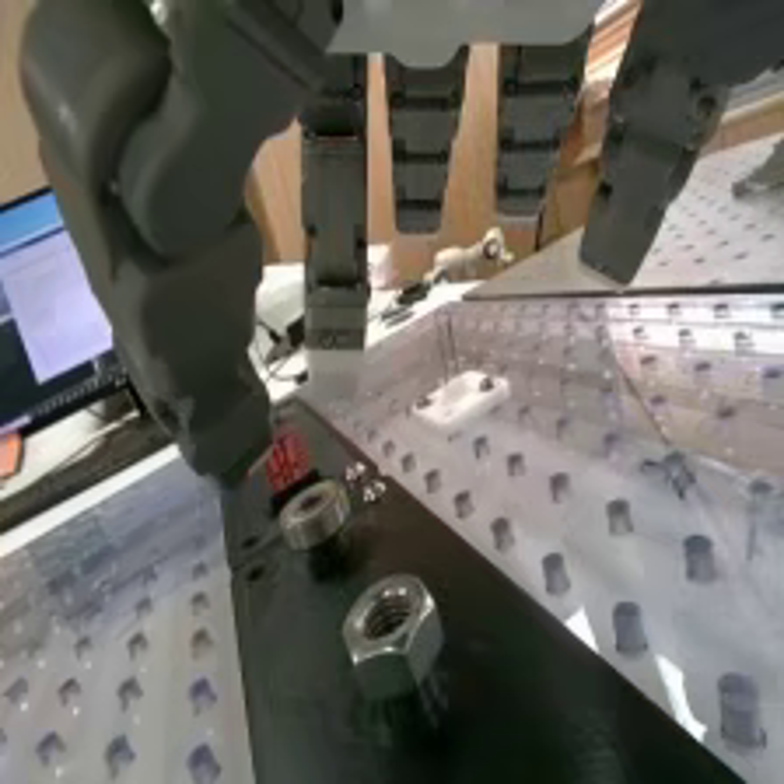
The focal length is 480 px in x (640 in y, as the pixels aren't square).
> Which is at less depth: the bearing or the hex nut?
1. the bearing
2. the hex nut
2
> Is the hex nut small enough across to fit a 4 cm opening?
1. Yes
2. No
1
